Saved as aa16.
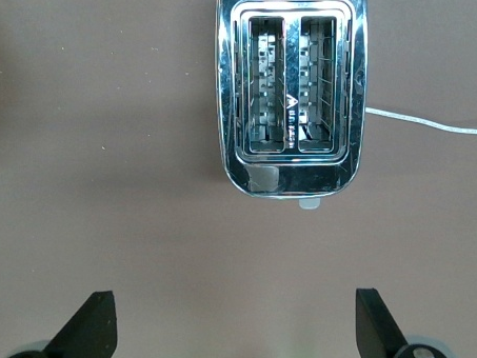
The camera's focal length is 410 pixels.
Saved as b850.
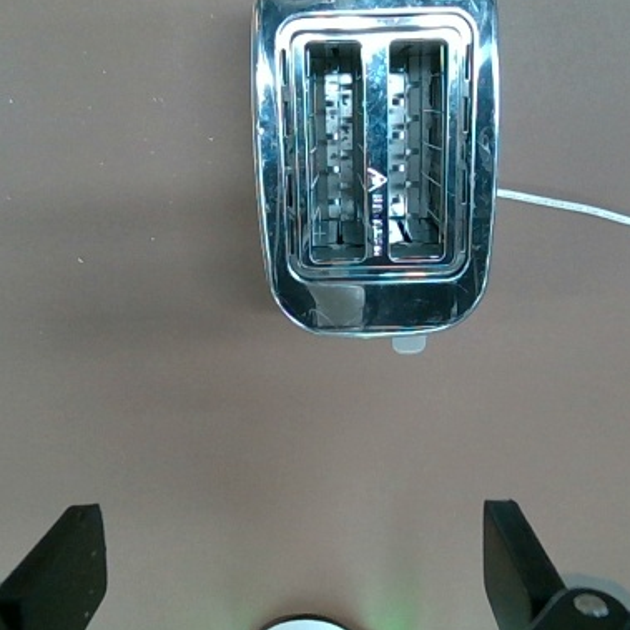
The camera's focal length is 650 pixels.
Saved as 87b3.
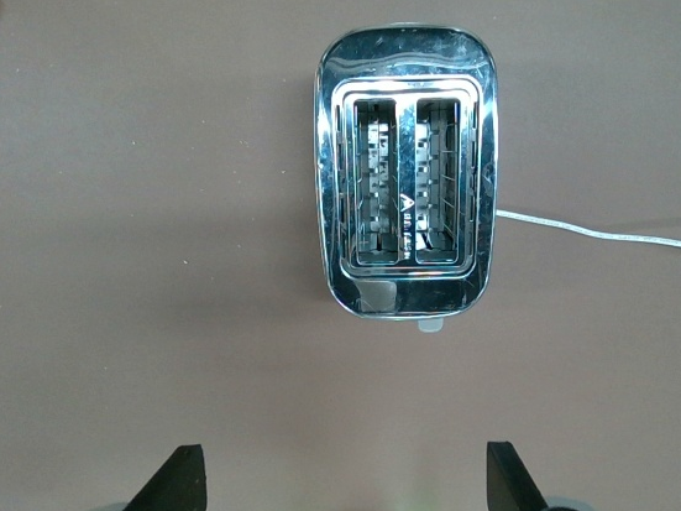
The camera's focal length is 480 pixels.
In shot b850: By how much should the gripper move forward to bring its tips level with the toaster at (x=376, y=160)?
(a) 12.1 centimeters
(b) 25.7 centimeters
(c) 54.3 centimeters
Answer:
(b) 25.7 centimeters
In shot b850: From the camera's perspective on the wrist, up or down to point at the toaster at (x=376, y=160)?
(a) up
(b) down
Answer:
(a) up
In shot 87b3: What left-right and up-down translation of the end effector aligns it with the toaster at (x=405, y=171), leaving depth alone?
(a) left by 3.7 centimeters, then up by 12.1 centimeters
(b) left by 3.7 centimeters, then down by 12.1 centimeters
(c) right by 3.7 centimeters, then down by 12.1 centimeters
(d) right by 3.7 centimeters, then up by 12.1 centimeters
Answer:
(d) right by 3.7 centimeters, then up by 12.1 centimeters
